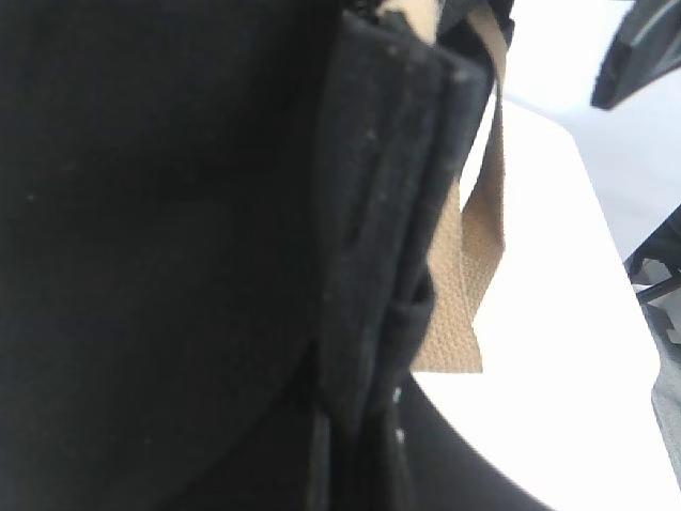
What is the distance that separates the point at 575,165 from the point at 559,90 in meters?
0.097

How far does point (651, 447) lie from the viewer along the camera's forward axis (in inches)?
8.88

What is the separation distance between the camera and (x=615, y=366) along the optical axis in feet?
0.823

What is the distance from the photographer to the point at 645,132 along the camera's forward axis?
45.0 cm

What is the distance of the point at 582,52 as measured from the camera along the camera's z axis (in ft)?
1.403

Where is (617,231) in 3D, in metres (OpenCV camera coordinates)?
(0.267, -0.023, 0.507)

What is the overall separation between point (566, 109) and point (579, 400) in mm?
302

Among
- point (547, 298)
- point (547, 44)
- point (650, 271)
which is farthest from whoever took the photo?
point (650, 271)

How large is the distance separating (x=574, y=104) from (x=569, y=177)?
117mm

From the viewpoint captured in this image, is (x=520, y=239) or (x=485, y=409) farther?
(x=520, y=239)

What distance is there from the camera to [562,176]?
36.0cm

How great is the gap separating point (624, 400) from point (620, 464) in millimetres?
35

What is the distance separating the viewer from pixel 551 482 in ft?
0.625

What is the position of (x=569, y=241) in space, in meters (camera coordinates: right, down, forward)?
(0.134, -0.009, 0.307)

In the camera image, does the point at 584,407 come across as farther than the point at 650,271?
No

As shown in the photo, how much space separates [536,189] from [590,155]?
17.4 centimetres

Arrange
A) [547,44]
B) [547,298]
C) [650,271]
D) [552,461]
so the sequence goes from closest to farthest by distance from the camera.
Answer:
1. [552,461]
2. [547,298]
3. [547,44]
4. [650,271]

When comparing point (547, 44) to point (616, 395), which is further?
point (547, 44)

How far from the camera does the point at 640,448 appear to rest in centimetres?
22.3

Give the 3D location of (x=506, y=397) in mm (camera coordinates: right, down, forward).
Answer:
(65, 55, 208)

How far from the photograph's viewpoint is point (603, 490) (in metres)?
0.199

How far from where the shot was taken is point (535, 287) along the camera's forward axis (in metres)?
0.265

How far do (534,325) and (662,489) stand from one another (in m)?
0.079
